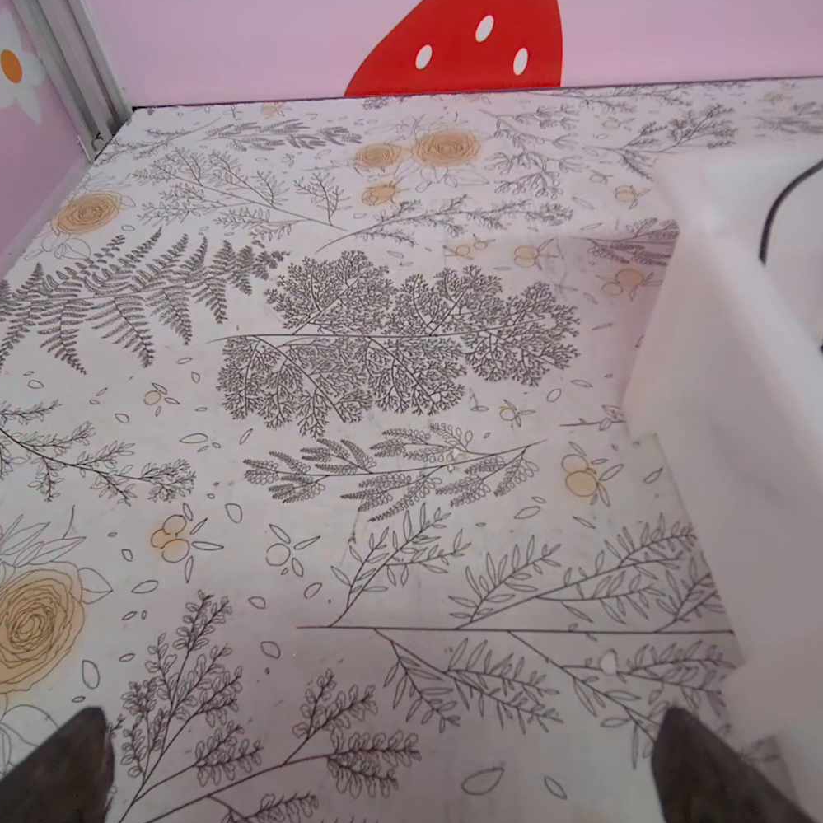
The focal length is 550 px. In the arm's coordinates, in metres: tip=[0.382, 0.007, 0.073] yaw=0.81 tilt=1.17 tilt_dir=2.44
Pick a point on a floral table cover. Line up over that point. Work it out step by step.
Floral table cover: pixel (257, 494)
Spot straight below the gripper: (412, 800)
Gap right in the picture: about -0.053 m
Gap up in the picture: about 0.089 m
Picture right, in the arm's axes = (cos(yaw), sin(yaw)) = (cos(0.81), sin(0.81)) = (0.689, 0.724)
Picture up, in the arm's axes = (-sin(yaw), cos(yaw)) = (-0.724, 0.689)
Move = gap right * picture right + gap up * picture up = -0.053 * (0.689, 0.724) + 0.089 * (-0.724, 0.689) = (-0.101, 0.023) m
Target = tip + move = (0.382, 0.007) + (-0.101, 0.023) = (0.281, 0.030) m
Distance to move = sqrt((-0.101)^2 + 0.023^2) = 0.104 m
Lined up before moving (within 0.02 m)? 0.104 >= 0.02, so no
